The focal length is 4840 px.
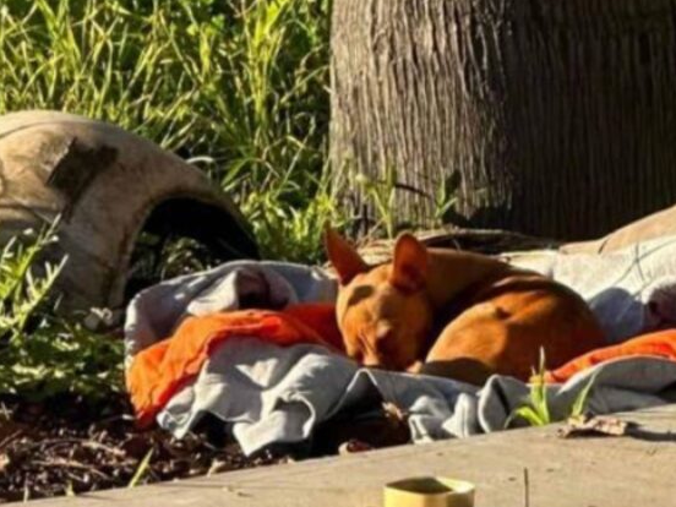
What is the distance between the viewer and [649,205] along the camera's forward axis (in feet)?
50.4

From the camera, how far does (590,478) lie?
867cm

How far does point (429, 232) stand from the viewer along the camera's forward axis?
14851mm

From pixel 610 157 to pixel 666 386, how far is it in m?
4.24

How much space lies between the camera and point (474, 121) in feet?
49.4

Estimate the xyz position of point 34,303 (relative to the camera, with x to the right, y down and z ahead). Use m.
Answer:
(-0.75, 0.12, 11.99)

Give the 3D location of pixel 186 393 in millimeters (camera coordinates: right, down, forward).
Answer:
(-355, 329, 11352)

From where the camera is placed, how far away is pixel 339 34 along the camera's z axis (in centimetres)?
1569

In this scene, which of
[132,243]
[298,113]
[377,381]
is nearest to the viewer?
[377,381]

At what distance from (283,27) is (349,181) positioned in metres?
2.50

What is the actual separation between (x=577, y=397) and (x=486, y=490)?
6.78ft

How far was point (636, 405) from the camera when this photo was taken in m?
10.8

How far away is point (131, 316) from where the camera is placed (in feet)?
40.8

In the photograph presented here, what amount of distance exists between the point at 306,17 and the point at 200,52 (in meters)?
0.70

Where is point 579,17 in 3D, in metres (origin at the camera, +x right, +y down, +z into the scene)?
(0.75, -0.73, 15.01)

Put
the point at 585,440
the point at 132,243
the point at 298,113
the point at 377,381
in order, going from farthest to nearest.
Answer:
the point at 298,113
the point at 132,243
the point at 377,381
the point at 585,440

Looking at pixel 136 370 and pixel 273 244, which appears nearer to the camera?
pixel 136 370

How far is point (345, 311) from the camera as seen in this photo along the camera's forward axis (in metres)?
12.3

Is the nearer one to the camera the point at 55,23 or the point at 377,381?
the point at 377,381

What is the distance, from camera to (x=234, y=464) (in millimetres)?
10687

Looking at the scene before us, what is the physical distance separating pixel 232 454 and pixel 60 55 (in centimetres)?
663

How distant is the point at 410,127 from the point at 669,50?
0.87 metres

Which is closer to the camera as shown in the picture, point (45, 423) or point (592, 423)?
point (592, 423)
